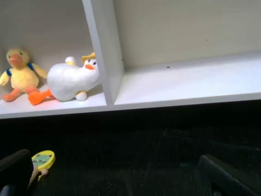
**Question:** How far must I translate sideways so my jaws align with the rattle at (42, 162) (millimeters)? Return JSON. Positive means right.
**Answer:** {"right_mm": -144}

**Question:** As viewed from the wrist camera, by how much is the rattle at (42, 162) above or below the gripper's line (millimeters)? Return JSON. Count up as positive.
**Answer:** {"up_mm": -187}

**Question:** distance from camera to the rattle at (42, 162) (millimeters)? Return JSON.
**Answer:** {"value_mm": 333}

